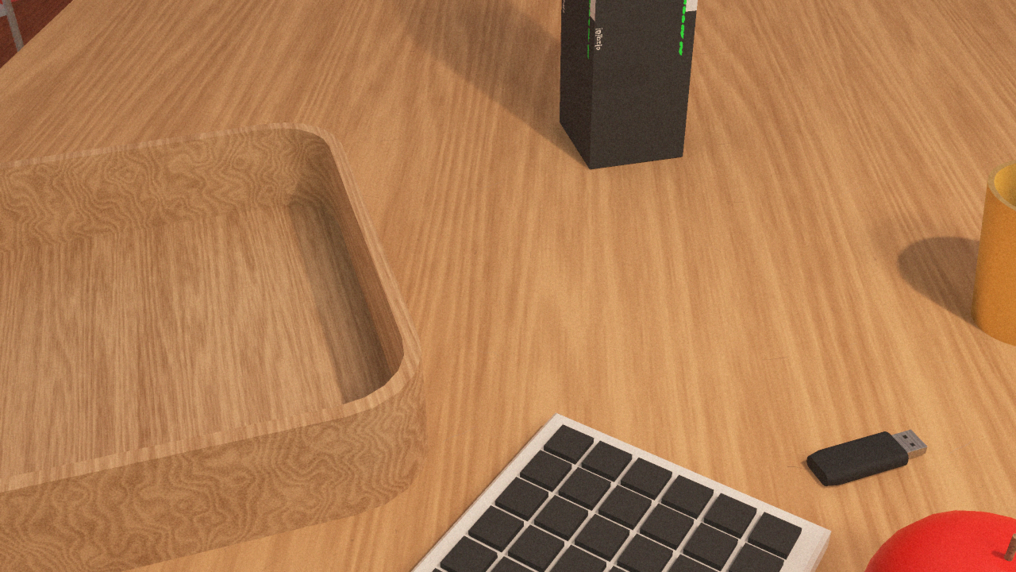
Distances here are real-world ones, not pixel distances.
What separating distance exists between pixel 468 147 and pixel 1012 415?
0.378m

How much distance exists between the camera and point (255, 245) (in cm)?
61.5

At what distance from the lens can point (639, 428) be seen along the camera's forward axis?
0.490 meters

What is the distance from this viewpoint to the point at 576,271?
1.951ft

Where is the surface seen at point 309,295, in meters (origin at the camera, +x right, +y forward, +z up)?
(-0.108, 0.573, -0.005)

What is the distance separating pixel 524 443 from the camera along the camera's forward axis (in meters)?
0.483

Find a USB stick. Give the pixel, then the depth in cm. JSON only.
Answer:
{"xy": [864, 457], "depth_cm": 46.2}

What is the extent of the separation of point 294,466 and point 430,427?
8.6cm

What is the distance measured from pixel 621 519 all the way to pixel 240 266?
0.931 feet

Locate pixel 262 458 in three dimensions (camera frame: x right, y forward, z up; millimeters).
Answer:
(-97, 415, -68)

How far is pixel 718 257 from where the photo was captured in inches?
23.79

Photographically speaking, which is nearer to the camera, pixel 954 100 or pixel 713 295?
pixel 713 295

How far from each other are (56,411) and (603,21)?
14.66 inches

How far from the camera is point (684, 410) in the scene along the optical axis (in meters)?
0.500

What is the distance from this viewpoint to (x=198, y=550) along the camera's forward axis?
17.01 inches

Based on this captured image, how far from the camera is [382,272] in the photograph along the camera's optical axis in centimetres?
49.7

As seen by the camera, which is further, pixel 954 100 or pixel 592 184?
pixel 954 100

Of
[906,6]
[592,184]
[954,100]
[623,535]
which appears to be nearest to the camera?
[623,535]
